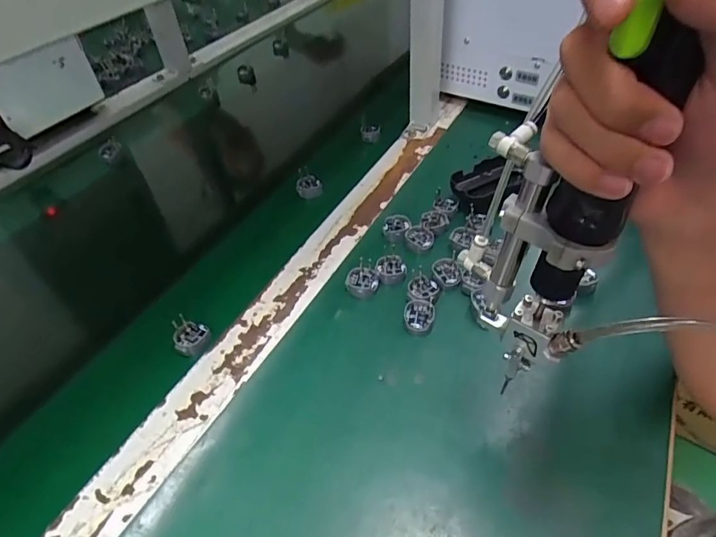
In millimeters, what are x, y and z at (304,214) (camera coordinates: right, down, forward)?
(-63, -64, 568)

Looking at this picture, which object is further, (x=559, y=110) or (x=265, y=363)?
(x=265, y=363)

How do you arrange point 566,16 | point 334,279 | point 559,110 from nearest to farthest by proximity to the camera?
point 559,110
point 334,279
point 566,16

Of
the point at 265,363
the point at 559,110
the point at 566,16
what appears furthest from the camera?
the point at 566,16

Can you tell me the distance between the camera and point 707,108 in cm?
15.3

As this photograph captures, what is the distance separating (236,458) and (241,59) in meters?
0.862

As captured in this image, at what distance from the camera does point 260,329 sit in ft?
1.342

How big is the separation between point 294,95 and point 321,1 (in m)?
0.325

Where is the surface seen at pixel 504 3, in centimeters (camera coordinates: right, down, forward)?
(15.4, -27.8, 48.7)

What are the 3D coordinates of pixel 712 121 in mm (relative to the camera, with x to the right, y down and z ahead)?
(123, -51, 156)

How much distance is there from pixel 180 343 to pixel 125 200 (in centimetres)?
53.0

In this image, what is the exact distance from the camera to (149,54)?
0.863 m

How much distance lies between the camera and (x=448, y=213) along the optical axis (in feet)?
1.580

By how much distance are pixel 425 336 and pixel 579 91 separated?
256mm

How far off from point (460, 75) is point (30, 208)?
60.8 centimetres

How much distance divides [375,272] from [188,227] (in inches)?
24.73

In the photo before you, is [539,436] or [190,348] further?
[190,348]

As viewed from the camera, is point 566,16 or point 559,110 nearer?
point 559,110

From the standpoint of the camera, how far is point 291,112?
1013mm

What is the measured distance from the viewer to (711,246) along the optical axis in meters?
0.217

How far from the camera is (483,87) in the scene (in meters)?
0.633

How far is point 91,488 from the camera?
32.5 centimetres

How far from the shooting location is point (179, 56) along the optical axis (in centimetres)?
80.8
